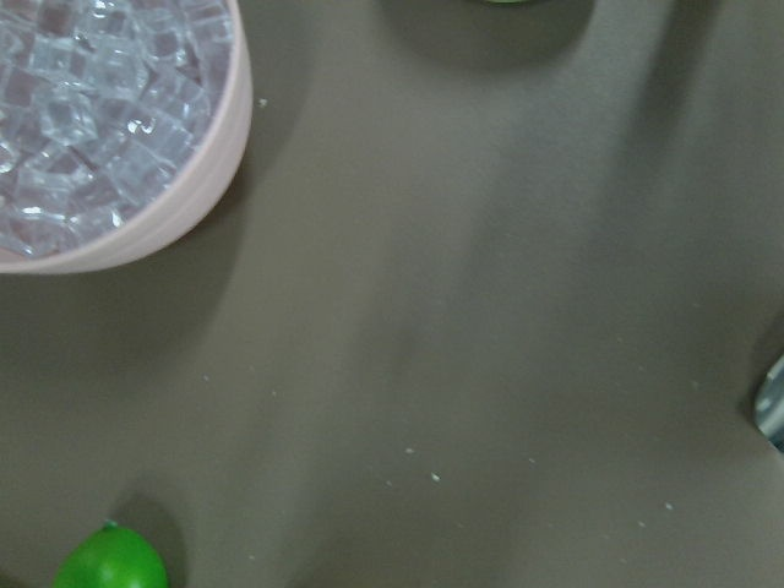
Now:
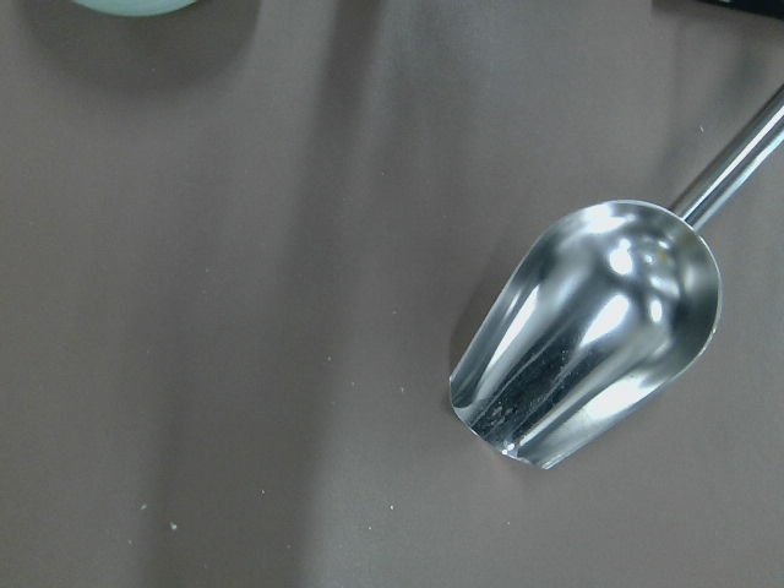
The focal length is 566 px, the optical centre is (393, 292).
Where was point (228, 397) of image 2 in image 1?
[513, 358]
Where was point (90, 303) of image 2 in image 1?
[397, 248]
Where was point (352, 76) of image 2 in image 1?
[675, 78]
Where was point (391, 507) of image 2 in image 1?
[669, 506]
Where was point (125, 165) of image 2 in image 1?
[449, 132]
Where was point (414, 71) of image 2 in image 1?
[739, 80]
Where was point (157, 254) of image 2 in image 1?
[466, 213]
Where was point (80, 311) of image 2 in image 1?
[387, 254]
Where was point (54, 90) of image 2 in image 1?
[398, 61]
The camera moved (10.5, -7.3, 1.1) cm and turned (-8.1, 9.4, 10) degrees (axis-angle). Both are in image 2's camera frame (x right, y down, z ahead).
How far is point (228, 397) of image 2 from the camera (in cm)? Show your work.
Match in image 1: (513, 358)
Lens distortion: small
Without the rotation = (513, 358) rotated by (8.1, -9.4, -10) degrees = (421, 264)
Parallax in x = 421 - 228 = 193 px
Pixels from centre = 421 - 393 = 28 px
Depth = (focal length * move right - pixels from centre * move ahead) / parallax = (566 * 10.5 - 28 * 1.1) / 193 = (5943 - 30.8) / 193 = 5912.2 / 193 = 30.6 cm
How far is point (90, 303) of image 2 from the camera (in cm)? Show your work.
Match in image 1: (397, 248)
Lens distortion: small
Without the rotation = (397, 248) rotated by (8.1, -9.4, -10) degrees = (288, 173)
Parallax in x = 288 - 90 = 198 px
Pixels from centre = 288 - 393 = -105 px
Depth = (focal length * move right - pixels from centre * move ahead) / parallax = (566 * 10.5 - (-105) * 1.1) / 198 = (5943 - (-115.5)) / 198 = 6058.5 / 198 = 30.6 cm
